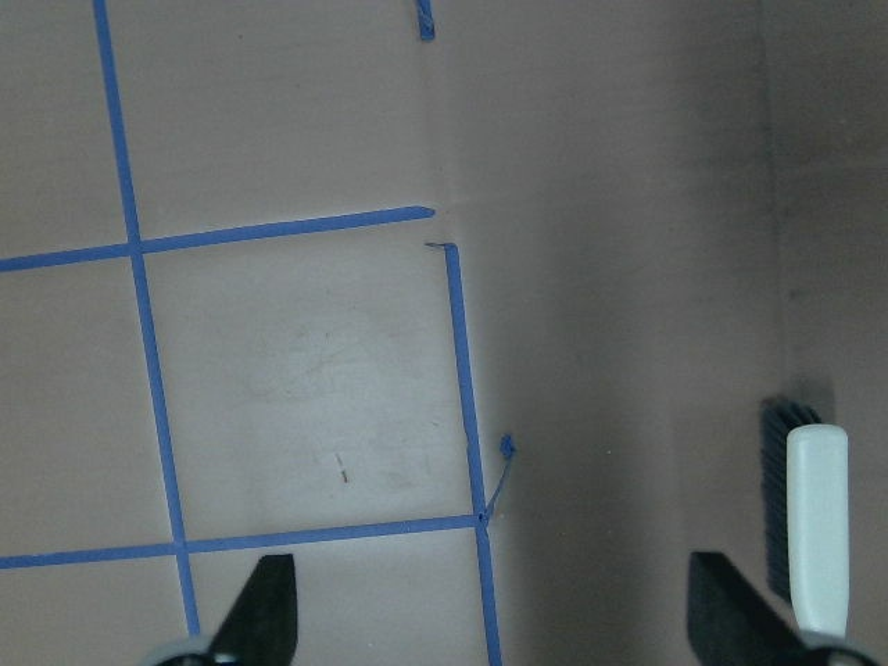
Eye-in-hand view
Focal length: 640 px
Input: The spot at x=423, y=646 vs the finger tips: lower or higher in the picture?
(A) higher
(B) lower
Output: B
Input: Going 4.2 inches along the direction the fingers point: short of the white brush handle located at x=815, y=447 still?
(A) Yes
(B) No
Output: A
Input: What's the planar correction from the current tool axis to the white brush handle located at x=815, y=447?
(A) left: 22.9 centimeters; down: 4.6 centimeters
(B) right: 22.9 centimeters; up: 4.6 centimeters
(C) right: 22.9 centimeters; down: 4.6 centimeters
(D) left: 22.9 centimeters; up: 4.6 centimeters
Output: C
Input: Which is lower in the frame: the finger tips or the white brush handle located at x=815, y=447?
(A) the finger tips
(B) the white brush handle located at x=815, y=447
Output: A
